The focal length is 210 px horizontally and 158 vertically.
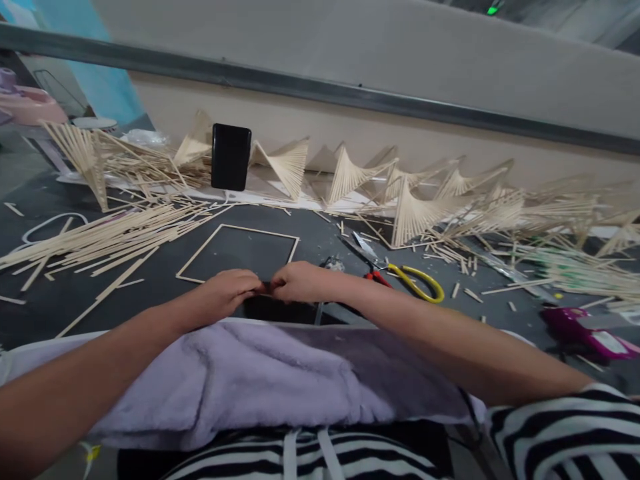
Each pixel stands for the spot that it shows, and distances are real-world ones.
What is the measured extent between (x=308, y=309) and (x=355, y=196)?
0.431 meters

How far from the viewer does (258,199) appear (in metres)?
0.499

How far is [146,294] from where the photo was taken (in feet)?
0.879

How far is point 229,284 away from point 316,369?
173 mm

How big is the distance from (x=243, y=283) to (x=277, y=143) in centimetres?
45.4

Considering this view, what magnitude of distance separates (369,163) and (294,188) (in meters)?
0.247

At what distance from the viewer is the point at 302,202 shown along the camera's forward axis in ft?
1.750

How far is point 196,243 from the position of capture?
1.165ft

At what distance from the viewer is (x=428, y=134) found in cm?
57.0

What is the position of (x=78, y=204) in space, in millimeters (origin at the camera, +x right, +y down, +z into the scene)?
(-477, -94, 341)

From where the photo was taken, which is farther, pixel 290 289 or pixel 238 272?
pixel 238 272

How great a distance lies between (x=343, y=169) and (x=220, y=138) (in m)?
0.286

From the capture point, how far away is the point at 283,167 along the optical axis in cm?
47.5

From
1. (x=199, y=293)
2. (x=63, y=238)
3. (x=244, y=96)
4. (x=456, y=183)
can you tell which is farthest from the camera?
(x=456, y=183)

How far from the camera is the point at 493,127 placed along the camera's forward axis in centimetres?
54.2

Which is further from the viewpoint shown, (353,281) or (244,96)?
(244,96)

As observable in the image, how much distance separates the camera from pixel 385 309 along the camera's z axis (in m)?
0.234

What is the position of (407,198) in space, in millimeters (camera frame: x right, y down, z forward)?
(173, -114, 472)

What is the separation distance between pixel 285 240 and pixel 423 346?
0.289 meters

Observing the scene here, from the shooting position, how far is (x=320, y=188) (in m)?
0.606

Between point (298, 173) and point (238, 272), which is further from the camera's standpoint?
point (298, 173)

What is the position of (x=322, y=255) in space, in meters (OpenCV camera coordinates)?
(0.002, 0.039, 0.425)

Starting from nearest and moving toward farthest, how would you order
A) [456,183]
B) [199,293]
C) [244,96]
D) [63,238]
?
[199,293] < [63,238] < [244,96] < [456,183]
